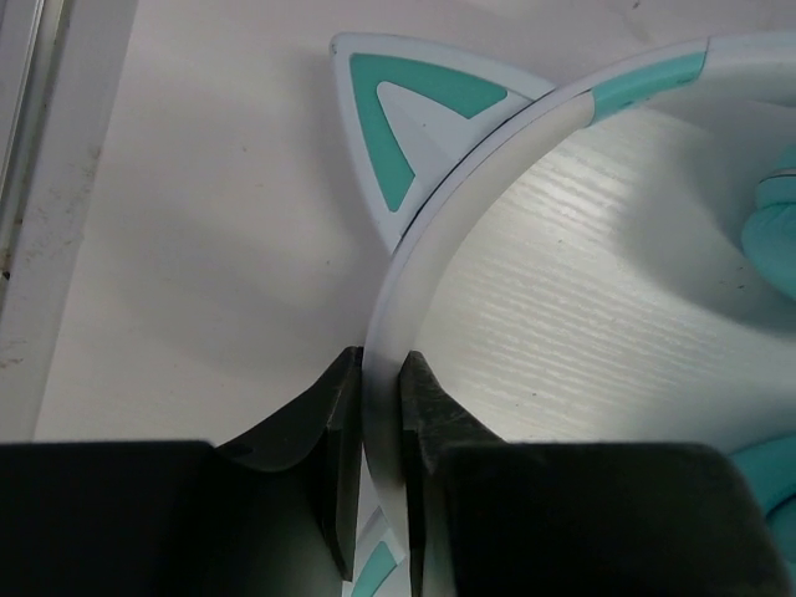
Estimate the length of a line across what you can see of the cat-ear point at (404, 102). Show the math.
True size ≈ 4.4 cm
Edge pixels: (336, 36), (460, 158)
Apparent size = √((460 - 336)² + (158 - 36)²) = 174 px
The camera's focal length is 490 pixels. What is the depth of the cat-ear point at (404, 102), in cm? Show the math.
Depth = focal length · true size / apparent size = 490 · 4.4 / 174 = 12.4 cm
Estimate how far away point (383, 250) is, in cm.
14.7
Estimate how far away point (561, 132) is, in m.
0.12
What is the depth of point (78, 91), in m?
0.14
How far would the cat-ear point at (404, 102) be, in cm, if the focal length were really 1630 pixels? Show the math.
Depth = focal length · true size / apparent size = 1630 · 4.4 / 174 = 41.2 cm
